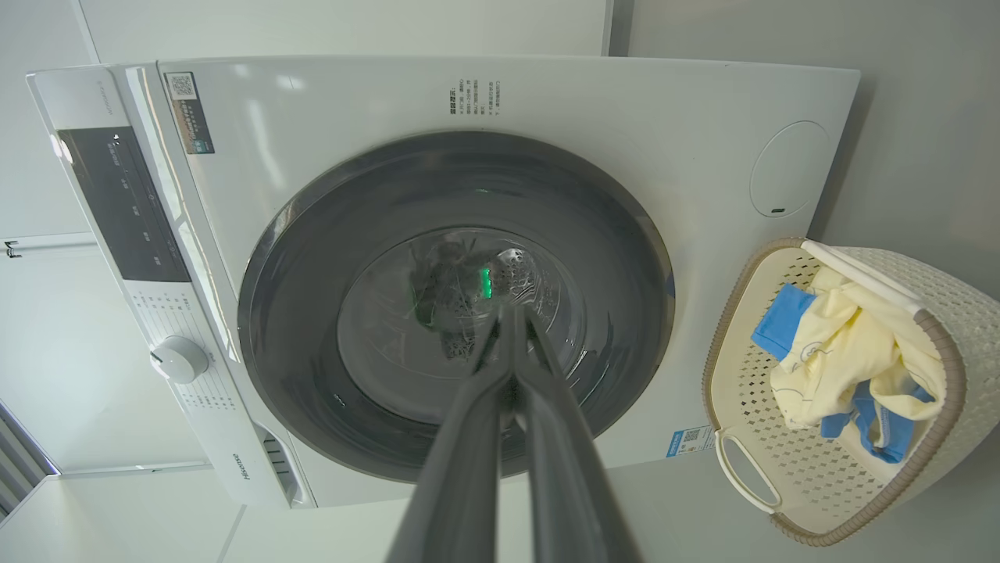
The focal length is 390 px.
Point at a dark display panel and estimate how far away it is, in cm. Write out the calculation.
Pixel: (126, 202)
Opposite edges: (94, 128), (152, 281)
Span in pixels = sqrt((152 - 94)^2 + (281 - 128)^2) = 164 px
Real span: about 13.5 cm
Distance from the camera = focal length * real span / span in pixels = 390 * 13.5 / 164 = 32.1 cm
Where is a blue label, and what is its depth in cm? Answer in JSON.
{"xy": [691, 440], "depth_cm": 57.8}
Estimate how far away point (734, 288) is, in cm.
41.8
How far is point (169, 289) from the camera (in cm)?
35.8
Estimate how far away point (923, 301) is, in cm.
25.4
